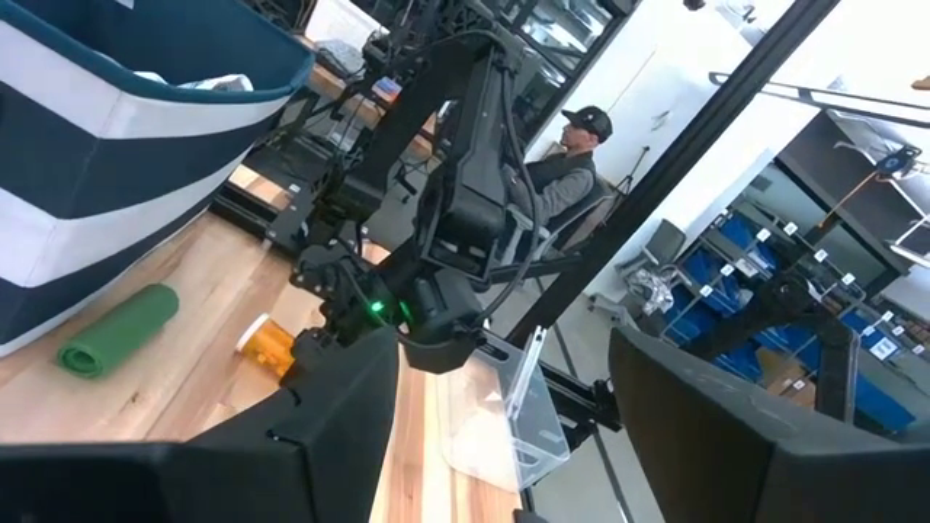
Tell me the along-axis distance from the gripper's tips to the green cylinder located at 105,343. Measure in cm. A rough figure will do. Tell me briefly.
23 centimetres or so.
If the gripper were to line up with the green cylinder located at 105,343, would it shift left or right? Tell me briefly.
Pretty sure it's left.
